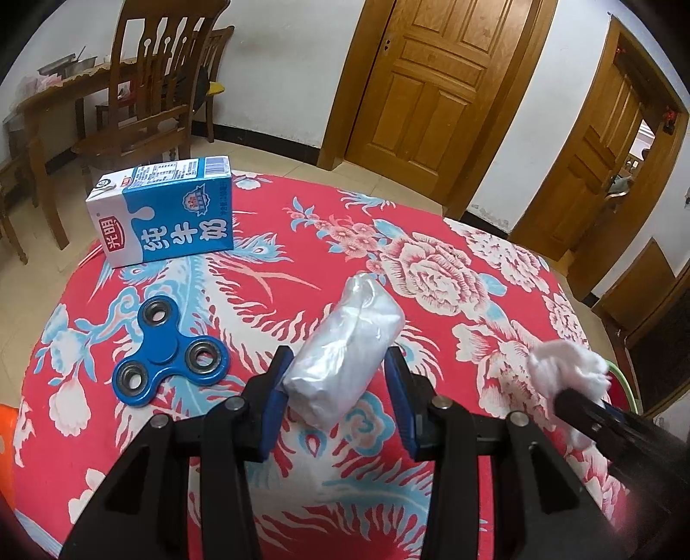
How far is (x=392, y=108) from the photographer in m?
1.438

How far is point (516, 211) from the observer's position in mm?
1357

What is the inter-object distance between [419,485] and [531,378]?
3.86 inches

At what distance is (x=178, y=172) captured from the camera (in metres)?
0.140

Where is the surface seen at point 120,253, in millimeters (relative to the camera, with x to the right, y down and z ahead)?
(-162, -23, 144)

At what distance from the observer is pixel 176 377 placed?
0.390 ft

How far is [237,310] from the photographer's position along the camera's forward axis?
0.523ft

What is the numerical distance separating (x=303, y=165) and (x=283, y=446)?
1.728 meters

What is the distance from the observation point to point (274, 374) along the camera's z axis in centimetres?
9.5

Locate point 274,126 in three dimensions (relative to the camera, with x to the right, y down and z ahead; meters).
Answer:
(-0.447, -1.060, 1.498)

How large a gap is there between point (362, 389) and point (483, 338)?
0.452 ft

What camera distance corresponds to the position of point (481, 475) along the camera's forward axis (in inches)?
4.61

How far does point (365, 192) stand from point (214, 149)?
110.9cm

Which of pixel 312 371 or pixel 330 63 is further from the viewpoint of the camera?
pixel 330 63

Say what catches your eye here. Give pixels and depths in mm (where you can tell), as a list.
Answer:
- desk (302, 267): 199 mm
- clear plastic-wrapped packet (349, 345)
- blue fidget spinner (170, 351): 118 mm

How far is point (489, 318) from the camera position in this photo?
215 millimetres

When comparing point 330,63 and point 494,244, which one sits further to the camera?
point 330,63

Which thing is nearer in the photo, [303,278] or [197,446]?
[197,446]
